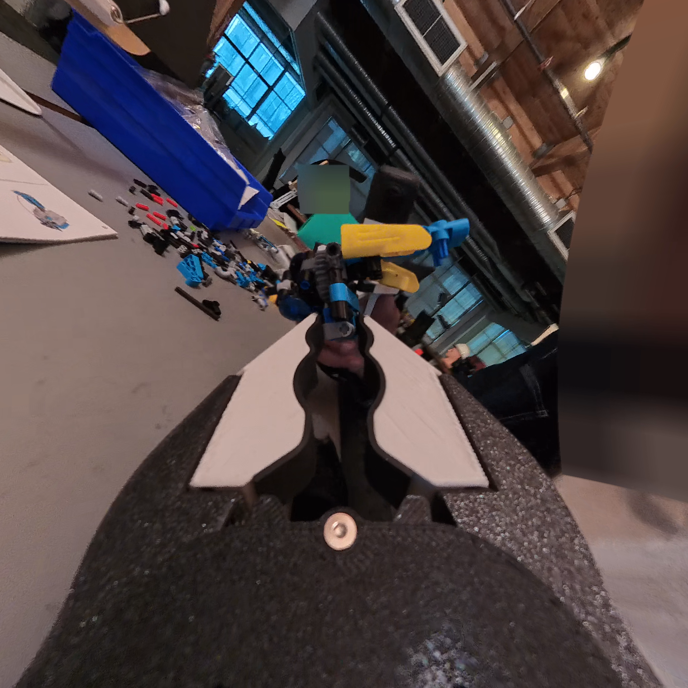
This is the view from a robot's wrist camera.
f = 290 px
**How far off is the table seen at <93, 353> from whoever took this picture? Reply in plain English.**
It's about 6.6 inches away.

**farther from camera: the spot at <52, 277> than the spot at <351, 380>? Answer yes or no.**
no

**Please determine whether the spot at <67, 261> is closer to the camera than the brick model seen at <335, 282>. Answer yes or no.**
no

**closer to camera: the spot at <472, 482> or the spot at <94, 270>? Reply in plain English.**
The closer one is the spot at <472, 482>.

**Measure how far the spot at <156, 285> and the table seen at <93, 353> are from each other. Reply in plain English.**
4.4 inches

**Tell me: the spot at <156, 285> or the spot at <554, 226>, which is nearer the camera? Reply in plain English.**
Should be the spot at <156, 285>.

